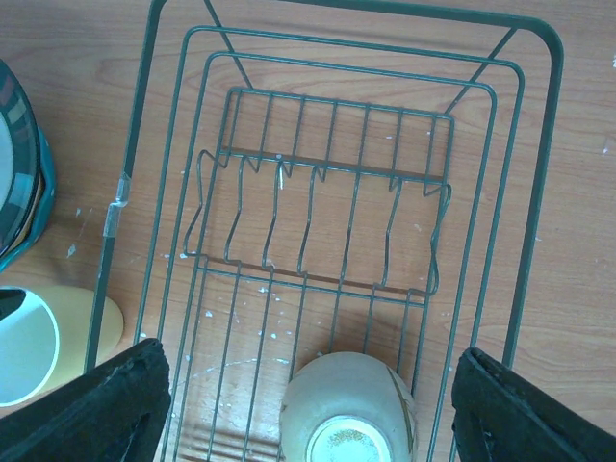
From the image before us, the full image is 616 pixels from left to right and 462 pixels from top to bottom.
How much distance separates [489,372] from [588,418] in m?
0.35

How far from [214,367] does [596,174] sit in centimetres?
38.6

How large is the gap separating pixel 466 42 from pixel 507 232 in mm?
176

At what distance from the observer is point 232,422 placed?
348mm

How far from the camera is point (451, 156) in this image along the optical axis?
339mm

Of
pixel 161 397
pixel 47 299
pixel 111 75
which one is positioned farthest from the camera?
pixel 111 75

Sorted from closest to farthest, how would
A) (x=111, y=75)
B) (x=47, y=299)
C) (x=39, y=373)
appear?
(x=47, y=299), (x=39, y=373), (x=111, y=75)

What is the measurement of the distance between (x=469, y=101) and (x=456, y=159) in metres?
0.05

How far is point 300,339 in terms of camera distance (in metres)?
0.34

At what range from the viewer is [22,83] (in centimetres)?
37.4

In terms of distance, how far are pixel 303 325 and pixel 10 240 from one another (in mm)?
251

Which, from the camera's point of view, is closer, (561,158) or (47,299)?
(47,299)

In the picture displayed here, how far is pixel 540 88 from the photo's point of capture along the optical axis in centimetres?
33.4

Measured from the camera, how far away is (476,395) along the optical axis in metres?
0.08

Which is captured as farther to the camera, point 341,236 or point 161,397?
point 341,236

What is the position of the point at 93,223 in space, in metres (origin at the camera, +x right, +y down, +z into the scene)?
(-0.208, -0.005, 0.364)

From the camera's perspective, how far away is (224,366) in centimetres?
35.0

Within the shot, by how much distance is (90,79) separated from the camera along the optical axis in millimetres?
368

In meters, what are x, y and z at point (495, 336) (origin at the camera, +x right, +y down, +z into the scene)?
(0.166, 0.095, 0.332)

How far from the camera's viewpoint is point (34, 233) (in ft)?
1.13

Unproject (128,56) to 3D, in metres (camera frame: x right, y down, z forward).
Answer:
(-0.176, -0.169, 0.366)

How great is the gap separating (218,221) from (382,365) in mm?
195

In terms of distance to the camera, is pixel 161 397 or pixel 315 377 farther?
pixel 315 377
